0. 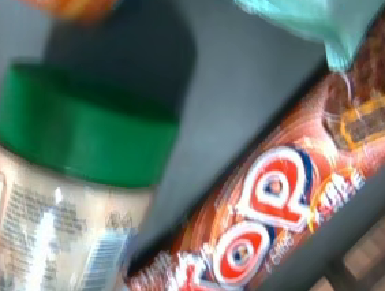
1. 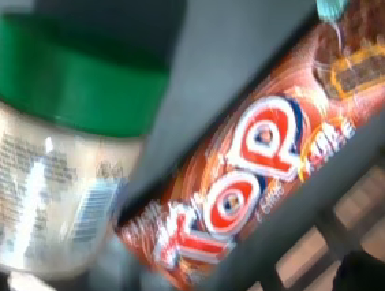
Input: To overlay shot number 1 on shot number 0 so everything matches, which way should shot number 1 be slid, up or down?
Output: down
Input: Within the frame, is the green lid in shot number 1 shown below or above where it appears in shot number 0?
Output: above
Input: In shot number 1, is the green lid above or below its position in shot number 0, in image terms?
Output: above
